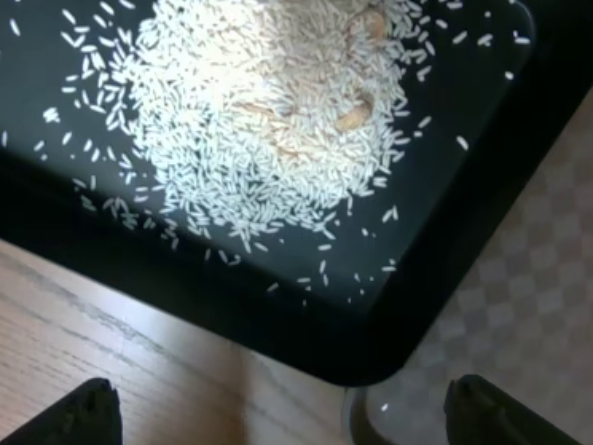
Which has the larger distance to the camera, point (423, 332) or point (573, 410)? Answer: Point (573, 410)
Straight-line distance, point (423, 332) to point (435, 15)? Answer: Around 13.3 cm
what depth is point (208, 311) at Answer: Around 22.4 cm
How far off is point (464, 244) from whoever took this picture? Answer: Around 22.4 cm
